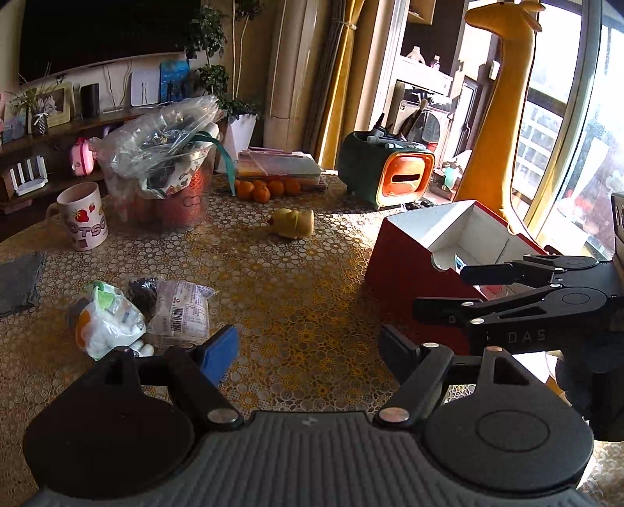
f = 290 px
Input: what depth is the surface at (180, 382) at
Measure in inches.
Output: approximately 2.9 inches
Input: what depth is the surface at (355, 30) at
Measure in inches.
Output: approximately 52.0 inches
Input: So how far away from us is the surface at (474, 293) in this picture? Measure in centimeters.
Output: approximately 28.0 centimeters
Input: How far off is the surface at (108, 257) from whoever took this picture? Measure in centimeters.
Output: approximately 38.9 centimeters
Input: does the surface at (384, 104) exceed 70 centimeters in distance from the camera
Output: yes
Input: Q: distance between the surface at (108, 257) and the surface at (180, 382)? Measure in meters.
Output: approximately 0.425 meters
